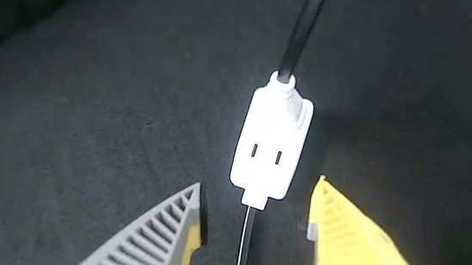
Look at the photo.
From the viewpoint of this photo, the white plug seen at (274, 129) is 17.5cm away.
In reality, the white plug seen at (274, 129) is 2.8cm wide.
